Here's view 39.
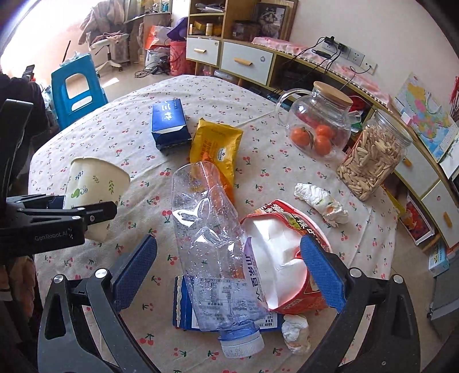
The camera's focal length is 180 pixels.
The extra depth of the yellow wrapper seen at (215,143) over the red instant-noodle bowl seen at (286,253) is 14 cm.
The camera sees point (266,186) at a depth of 26 cm.
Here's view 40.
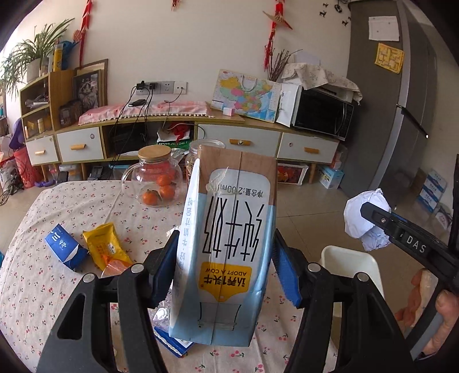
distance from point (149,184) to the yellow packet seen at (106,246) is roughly 18 cm
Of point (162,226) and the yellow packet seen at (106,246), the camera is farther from point (162,226).
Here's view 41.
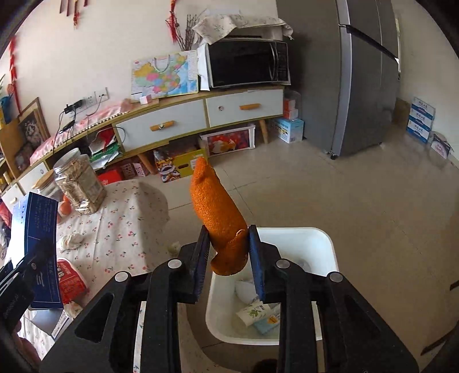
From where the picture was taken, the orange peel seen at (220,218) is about 11 cm away.
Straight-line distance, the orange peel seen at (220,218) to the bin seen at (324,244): 29 cm.
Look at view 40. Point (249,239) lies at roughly 9 cm from the camera.
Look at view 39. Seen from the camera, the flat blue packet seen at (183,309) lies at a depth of 13 cm.
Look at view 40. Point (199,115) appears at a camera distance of 85 cm.
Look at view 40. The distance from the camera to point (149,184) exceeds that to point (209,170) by 30 cm.
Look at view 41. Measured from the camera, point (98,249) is 26 cm away.
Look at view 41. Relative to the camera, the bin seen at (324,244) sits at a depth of 30 cm.
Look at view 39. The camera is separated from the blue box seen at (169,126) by 24 cm.
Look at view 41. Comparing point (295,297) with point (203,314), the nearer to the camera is point (295,297).
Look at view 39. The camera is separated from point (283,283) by 12 cm.
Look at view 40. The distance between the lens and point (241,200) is 9 cm.
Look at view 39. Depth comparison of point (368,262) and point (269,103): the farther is point (269,103).
